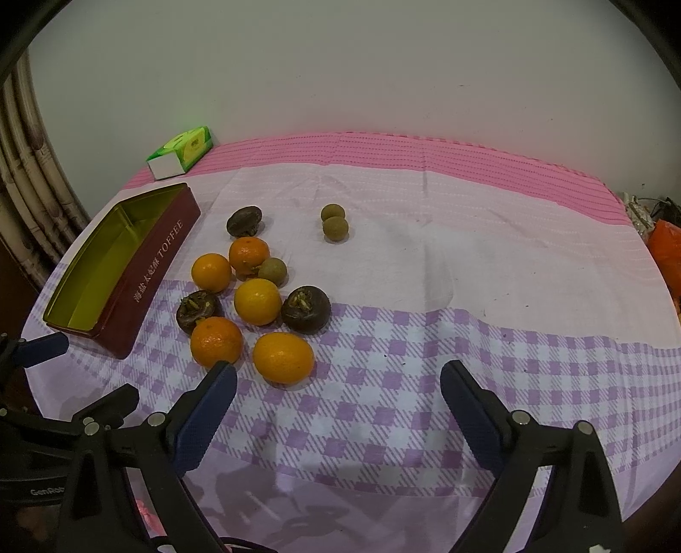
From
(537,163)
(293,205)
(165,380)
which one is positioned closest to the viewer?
(165,380)

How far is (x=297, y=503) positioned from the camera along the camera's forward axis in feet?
0.387

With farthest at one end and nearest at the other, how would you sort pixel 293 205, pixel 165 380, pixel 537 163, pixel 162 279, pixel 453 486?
pixel 537 163 > pixel 293 205 > pixel 162 279 > pixel 165 380 > pixel 453 486

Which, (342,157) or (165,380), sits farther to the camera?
(342,157)

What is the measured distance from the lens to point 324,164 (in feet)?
1.252

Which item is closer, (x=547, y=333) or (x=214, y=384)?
(x=214, y=384)

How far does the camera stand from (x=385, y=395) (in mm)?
164

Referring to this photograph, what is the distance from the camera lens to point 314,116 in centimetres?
45.3

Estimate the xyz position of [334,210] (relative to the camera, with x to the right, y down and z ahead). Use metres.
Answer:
(-0.006, -0.069, 0.269)

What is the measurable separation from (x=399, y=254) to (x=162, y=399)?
25.2 centimetres

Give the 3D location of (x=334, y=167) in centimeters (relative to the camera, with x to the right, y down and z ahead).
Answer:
(-0.8, -16.3, 36.9)

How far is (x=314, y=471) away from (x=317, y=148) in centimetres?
46.1

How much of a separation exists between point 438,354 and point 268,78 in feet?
1.777

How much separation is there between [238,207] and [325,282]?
0.589ft

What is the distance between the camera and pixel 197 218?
323 mm

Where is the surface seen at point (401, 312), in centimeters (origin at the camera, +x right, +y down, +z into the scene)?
(4.9, 2.9, 20.6)

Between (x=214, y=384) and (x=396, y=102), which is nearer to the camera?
(x=214, y=384)

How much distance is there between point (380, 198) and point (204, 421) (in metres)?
0.293

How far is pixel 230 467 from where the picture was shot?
0.435 feet

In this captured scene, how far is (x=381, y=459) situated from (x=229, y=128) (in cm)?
63.5

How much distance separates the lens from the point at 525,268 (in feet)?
0.735

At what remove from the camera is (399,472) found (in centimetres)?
12.8

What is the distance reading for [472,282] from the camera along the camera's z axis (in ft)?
0.715
